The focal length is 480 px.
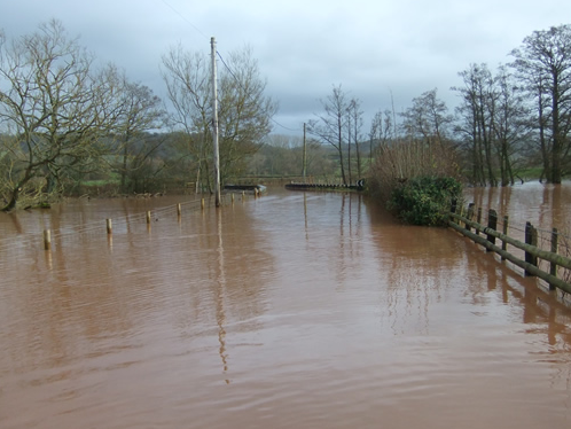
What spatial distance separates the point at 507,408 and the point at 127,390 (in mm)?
3270

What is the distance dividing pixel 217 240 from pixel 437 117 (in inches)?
1522

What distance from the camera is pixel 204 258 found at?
451 inches

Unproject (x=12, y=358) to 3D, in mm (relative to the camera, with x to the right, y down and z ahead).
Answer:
(-3065, 1616, 5483)

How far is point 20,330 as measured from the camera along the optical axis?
6475 millimetres

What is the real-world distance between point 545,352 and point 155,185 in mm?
46039

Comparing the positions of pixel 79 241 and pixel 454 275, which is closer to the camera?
pixel 454 275

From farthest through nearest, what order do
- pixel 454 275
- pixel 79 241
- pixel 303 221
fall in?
pixel 303 221, pixel 79 241, pixel 454 275

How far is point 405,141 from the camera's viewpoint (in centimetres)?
2160

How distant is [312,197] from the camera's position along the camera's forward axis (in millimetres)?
38508

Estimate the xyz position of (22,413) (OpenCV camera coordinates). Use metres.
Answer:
(-2.21, 1.68, 4.11)

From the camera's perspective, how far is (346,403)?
3.92m

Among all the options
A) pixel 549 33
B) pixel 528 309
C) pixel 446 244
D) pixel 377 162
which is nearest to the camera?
pixel 528 309

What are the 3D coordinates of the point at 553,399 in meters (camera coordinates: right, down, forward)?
(2.21, 1.53, 3.85)

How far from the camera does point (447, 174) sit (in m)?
17.9

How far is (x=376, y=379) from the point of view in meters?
4.37

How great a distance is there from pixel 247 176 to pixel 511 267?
5774 centimetres

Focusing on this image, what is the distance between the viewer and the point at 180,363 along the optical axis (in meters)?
4.99

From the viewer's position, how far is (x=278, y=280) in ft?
28.9

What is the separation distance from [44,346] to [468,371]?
479 centimetres

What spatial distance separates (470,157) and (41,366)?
48.4 meters

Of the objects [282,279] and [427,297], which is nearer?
[427,297]

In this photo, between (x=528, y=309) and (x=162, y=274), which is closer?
(x=528, y=309)
